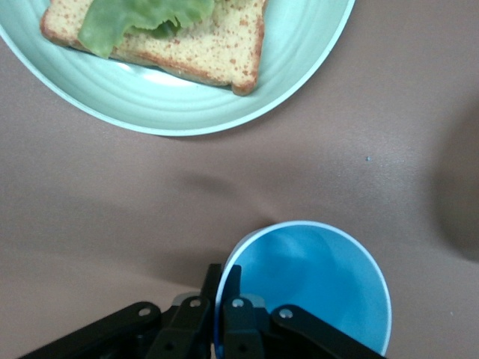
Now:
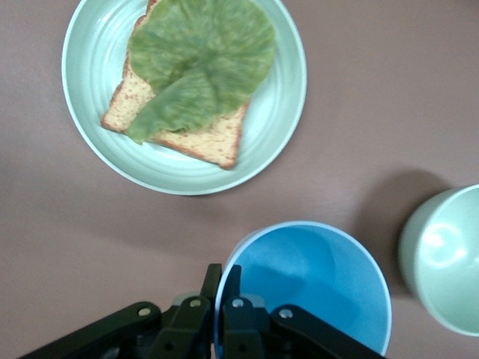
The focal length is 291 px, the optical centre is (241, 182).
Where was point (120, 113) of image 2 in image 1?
[69, 11]
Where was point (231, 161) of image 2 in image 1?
[251, 77]
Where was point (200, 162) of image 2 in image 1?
[204, 88]
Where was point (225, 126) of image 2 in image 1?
[238, 21]
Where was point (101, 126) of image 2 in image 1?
[44, 37]
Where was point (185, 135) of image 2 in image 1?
[176, 41]
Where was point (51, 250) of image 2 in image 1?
[11, 229]
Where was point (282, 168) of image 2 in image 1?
[326, 90]
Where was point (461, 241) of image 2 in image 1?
out of view
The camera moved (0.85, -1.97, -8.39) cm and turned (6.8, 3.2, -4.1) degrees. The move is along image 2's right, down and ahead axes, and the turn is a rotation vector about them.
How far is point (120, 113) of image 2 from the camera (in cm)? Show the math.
Match in image 1: (69, 11)
Lens distortion: small
With the camera's turn undone = (69, 11) rotated by (-6.8, -3.2, 4.1) degrees = (69, 38)
Shift in y = 38 - 113 = -75 px
Pixels from centre = 38 - 182 = -144 px
Depth = (focal length * move down - pixels from centre * move ahead) / shift = (291 * (-1.97) - (-144) * (-8.39)) / (-75) = (-573.27 - 1208.16) / (-75) = -1781.43 / (-75) = 23.8 cm
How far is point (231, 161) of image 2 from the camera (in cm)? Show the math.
Match in image 1: (251, 77)
Lens distortion: small
With the camera's turn undone = (251, 77) rotated by (-6.8, -3.2, 4.1) degrees = (241, 115)
Shift in y = 115 - 161 = -46 px
Pixels from centre = 115 - 182 = -67 px
Depth = (focal length * move down - pixels from centre * move ahead) / shift = (291 * (-1.97) - (-67) * (-8.39)) / (-46) = (-573.27 - 562.13) / (-46) = -1135.4 / (-46) = 24.7 cm
